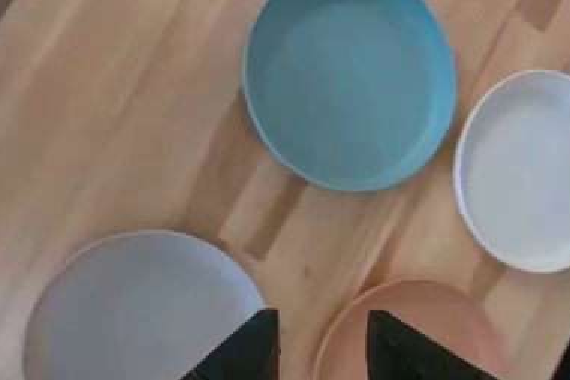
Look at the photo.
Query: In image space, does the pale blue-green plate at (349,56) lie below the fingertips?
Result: No
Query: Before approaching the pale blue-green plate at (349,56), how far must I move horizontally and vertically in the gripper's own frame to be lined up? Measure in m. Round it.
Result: Right: 0.04 m, up: 0.07 m
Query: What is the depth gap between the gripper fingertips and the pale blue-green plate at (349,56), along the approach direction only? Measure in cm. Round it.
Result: ~35 cm
